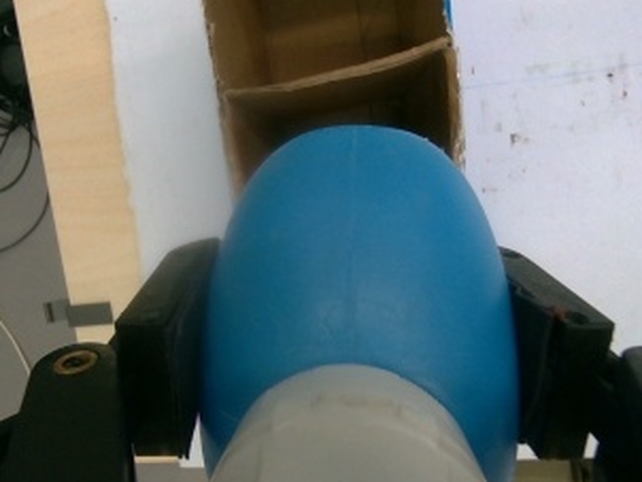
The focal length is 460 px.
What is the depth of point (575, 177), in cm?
33.6
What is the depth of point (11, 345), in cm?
120.4
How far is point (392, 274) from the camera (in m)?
0.074
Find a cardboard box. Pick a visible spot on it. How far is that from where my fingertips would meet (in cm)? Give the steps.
Where the fingertips would meet: at (335, 274), depth ~ 11.4 cm
Cardboard box: at (334, 56), depth ~ 34.0 cm
Forward = object depth - fingertip depth = 34.0 - 11.4 = 22.6 cm
Right of the fingertips ~ 1.9 cm
Down from the fingertips ~ -14.6 cm
Straight-line distance = sqrt(forward**2 + right**2 + down**2) = sqrt(22.6**2 + 1.9**2 + (-14.6)**2) = 27.0 cm
